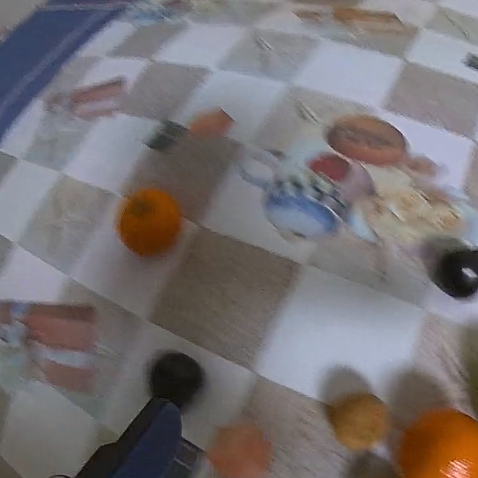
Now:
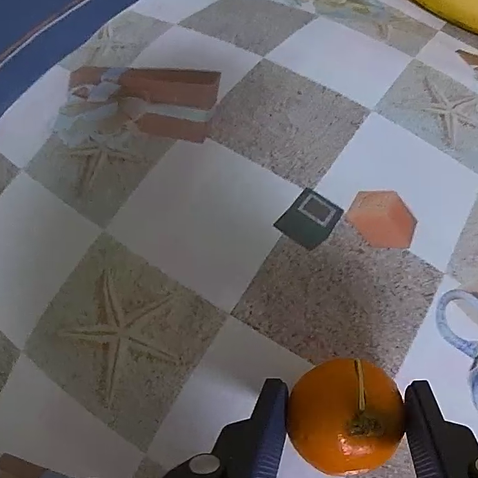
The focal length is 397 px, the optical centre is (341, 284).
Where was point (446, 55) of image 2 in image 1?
[282, 17]
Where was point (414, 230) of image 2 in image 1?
[230, 125]
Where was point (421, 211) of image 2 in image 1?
[236, 113]
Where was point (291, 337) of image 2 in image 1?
hidden
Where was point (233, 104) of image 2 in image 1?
[131, 90]
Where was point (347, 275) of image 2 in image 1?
[183, 158]
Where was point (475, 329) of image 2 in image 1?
[268, 172]
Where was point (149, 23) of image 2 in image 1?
[87, 60]
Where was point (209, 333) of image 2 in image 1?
[107, 205]
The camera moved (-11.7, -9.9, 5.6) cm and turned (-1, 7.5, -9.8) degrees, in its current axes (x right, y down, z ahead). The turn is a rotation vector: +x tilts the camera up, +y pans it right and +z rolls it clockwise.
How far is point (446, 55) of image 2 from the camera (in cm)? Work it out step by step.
In image 1: (282, 17)
Lens distortion: too large to triangulate
Depth ≈ 22.2 cm
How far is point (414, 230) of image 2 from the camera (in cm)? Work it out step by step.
In image 1: (230, 125)
Lens distortion: too large to triangulate
Depth ≈ 17.1 cm
